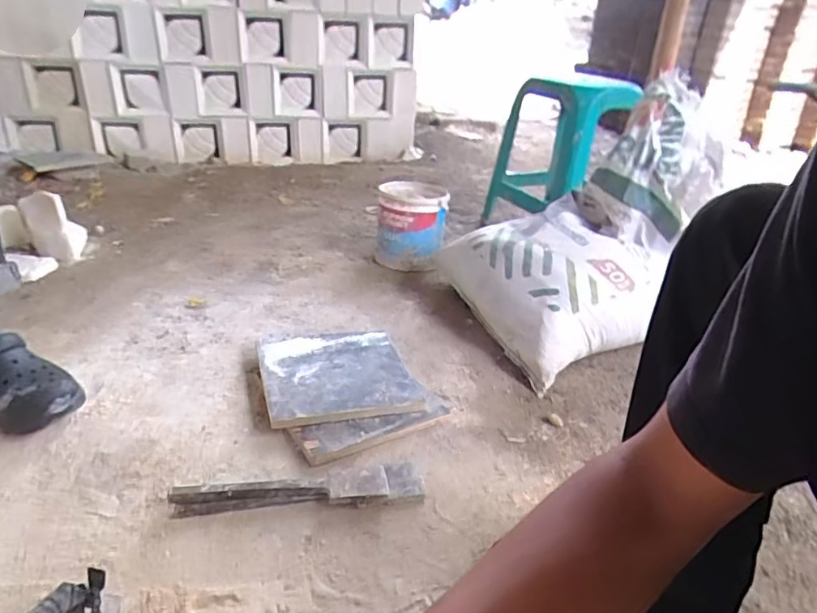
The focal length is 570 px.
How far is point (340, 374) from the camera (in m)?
1.009
